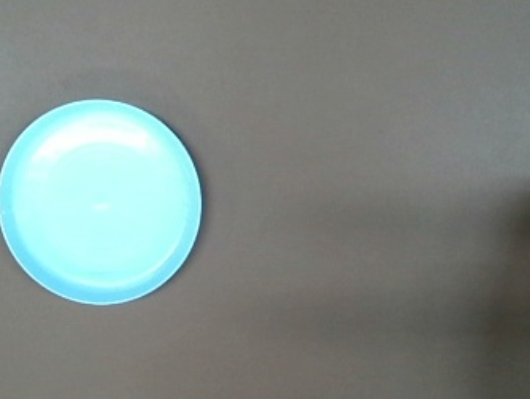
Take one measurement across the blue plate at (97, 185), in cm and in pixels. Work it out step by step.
Actual size ≈ 18.5 cm
Edges: (99, 100), (99, 304)
Apparent size = 304 − 100 = 204 px
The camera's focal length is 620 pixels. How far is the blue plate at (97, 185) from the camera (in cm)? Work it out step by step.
Depth = focal length × actual size ÷ apparent size = 620 × 18.5 ÷ 204 = 56.2 cm
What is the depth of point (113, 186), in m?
0.57
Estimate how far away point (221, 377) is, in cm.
59.8
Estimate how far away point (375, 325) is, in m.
0.59
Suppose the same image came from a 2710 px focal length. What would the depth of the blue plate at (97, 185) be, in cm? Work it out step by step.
Depth = focal length × actual size ÷ apparent size = 2710 × 18.5 ÷ 204 = 245.8 cm
